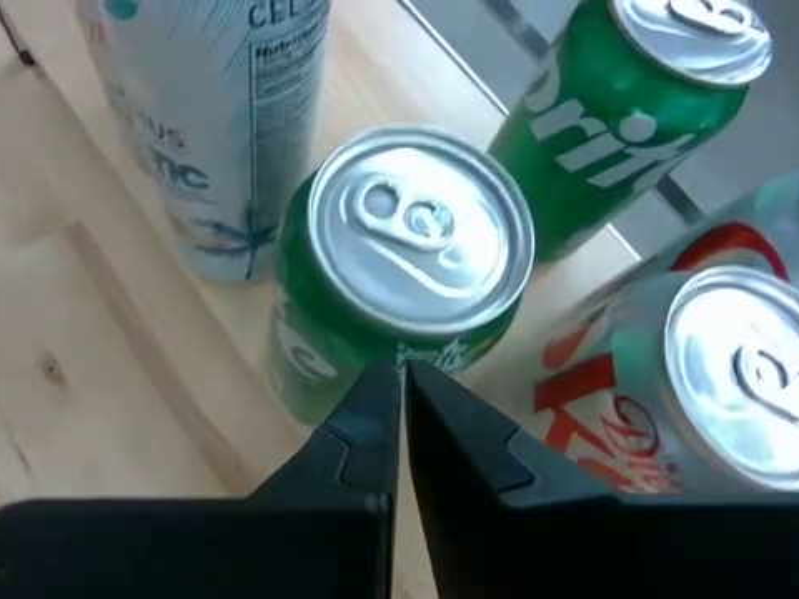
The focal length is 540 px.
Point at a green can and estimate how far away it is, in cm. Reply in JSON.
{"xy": [655, 64], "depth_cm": 16.3}
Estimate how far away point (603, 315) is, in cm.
15.1
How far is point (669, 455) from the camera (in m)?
0.13
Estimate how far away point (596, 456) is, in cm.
14.3
